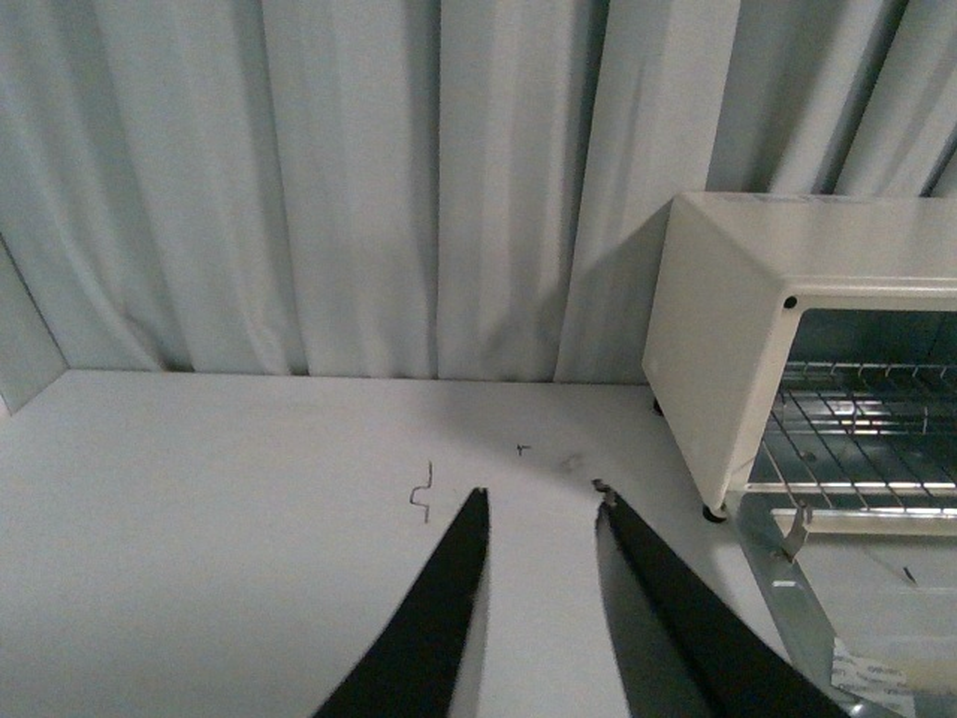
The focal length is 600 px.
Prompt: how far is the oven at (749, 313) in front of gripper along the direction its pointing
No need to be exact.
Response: Roughly 25 centimetres ahead of the tips.

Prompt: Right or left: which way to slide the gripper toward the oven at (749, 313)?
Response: Looks like right.

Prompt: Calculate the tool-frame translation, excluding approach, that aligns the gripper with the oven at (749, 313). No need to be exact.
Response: Move 16 centimetres right and 8 centimetres down.

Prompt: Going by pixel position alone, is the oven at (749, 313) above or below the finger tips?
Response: The oven at (749, 313) appears above the finger tips in the photo.

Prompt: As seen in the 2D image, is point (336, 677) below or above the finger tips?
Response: Point (336, 677) appears below the finger tips in the 2D image.

